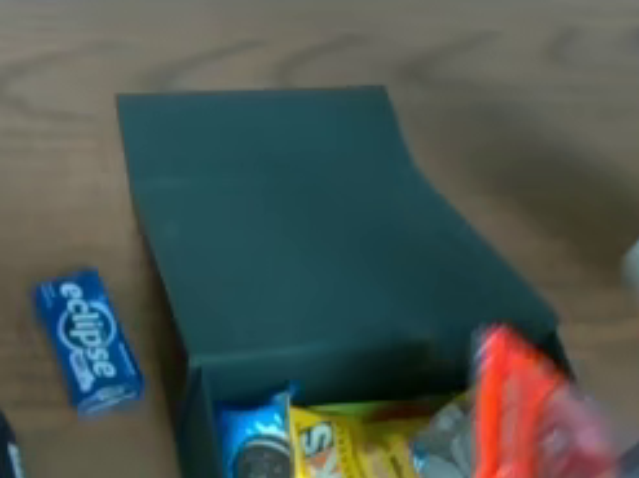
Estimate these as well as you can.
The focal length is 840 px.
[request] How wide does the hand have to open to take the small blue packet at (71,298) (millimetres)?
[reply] 37 mm.
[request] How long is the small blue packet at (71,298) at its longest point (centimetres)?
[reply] 7.9 cm.
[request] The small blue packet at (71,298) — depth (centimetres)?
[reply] 46.8 cm.
